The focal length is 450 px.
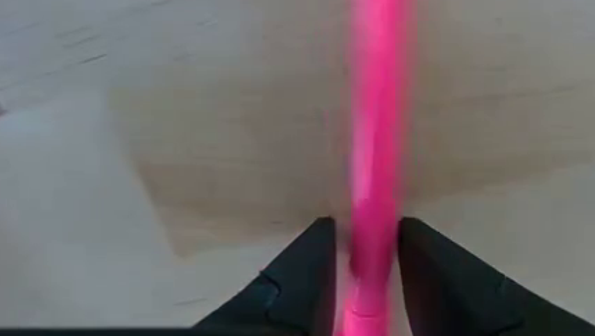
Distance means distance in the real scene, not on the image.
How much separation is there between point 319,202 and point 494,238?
4.3 centimetres

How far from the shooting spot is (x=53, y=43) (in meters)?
0.092

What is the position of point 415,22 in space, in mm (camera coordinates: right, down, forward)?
(23, -28, 86)

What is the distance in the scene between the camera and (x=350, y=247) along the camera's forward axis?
0.108m

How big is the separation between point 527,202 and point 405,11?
0.172 feet

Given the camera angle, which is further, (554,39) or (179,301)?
(179,301)

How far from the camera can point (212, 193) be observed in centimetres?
10.4

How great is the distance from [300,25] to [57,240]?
77mm

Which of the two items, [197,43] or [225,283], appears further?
[225,283]

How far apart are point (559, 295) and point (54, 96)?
0.420 ft

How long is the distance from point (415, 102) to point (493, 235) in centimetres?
3.9

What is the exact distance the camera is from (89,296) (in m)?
0.118

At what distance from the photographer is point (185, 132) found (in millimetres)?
98

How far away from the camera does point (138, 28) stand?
89mm

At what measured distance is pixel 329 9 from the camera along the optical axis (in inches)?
3.37

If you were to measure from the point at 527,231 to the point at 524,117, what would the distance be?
29 millimetres

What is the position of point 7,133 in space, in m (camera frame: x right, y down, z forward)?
(-0.062, -0.007, 0.100)

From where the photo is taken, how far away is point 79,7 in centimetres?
8.8

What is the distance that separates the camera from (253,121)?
96mm

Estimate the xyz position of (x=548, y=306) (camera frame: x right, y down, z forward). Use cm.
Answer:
(3.6, 2.0, 6.1)
